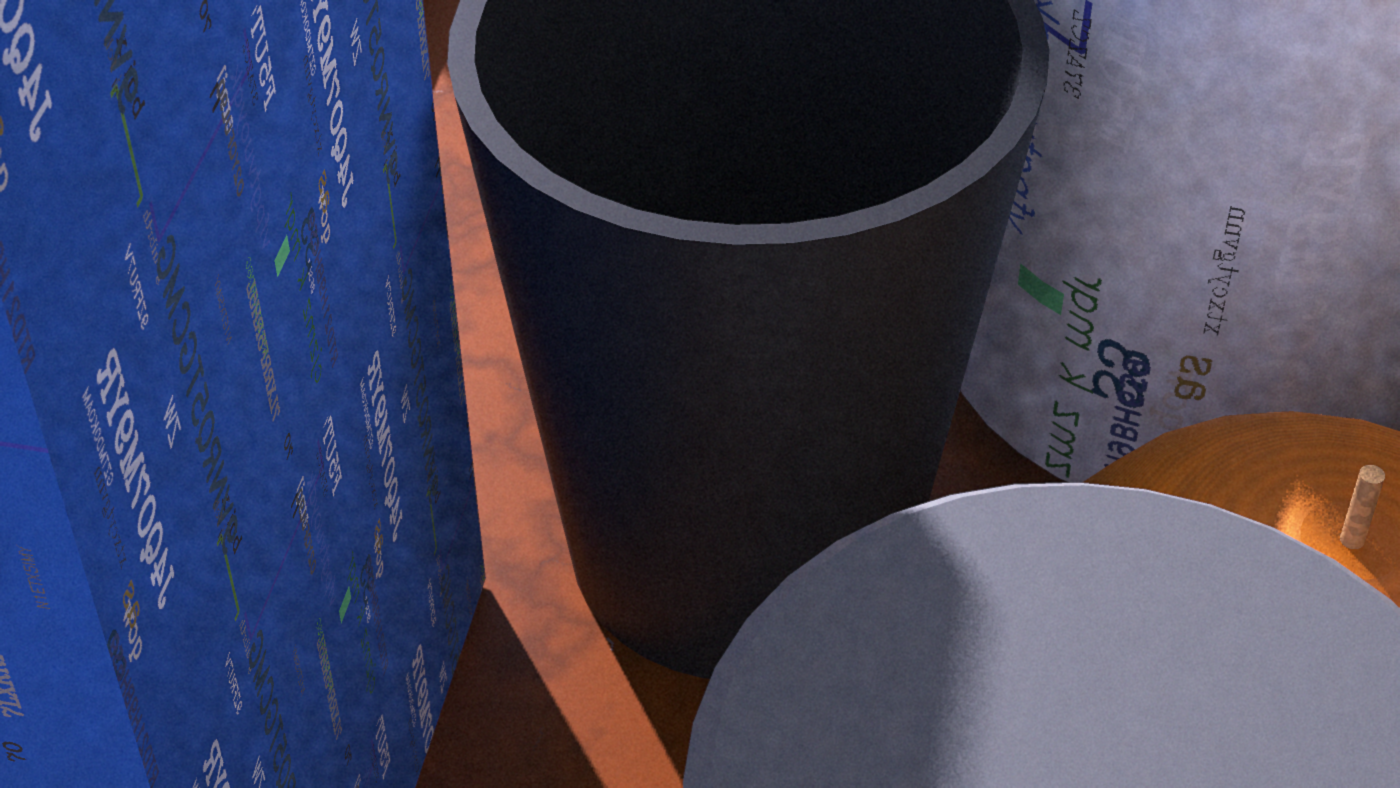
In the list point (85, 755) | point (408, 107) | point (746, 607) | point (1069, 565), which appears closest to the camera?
point (1069, 565)

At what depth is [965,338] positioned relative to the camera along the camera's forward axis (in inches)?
10.99

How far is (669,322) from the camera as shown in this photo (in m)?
0.26

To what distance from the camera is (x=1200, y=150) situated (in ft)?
0.92

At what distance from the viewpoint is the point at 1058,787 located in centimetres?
16.0

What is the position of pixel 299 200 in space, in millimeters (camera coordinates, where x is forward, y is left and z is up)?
(223, 38, 18)

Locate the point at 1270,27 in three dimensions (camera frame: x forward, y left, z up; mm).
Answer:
(265, -64, 41)

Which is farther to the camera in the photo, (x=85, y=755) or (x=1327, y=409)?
(x=1327, y=409)

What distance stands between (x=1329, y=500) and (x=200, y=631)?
116 millimetres

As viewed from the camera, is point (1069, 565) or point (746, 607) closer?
point (1069, 565)

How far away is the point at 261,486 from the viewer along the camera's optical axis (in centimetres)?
22.4

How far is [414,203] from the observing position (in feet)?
0.86

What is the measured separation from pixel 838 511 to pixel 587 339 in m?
0.04

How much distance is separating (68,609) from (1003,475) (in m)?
0.18

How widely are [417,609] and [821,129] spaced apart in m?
0.08

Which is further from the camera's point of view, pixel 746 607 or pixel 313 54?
pixel 746 607

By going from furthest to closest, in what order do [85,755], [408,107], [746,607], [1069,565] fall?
[746,607], [408,107], [85,755], [1069,565]

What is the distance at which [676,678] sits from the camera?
0.32 meters

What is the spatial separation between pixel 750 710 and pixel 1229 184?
0.461 ft

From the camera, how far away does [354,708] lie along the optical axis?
26.8 cm

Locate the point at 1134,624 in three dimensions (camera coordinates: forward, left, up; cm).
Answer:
(16.9, -3.1, -1.7)

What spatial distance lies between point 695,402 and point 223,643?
0.07 m

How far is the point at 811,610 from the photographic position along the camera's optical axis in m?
0.17
